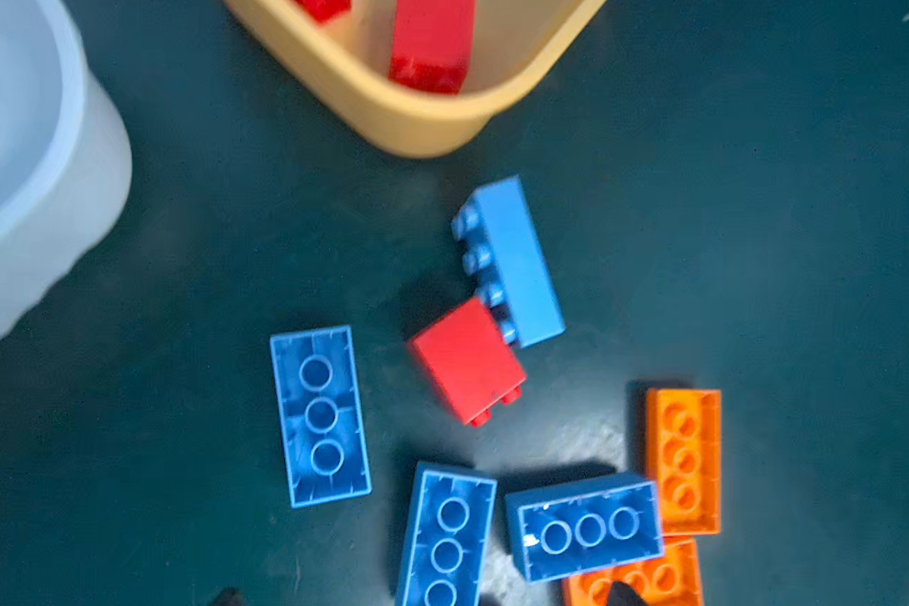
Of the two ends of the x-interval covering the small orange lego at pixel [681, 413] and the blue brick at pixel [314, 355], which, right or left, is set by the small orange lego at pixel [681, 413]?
right
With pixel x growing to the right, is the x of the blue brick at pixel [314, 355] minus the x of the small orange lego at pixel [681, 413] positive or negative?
negative
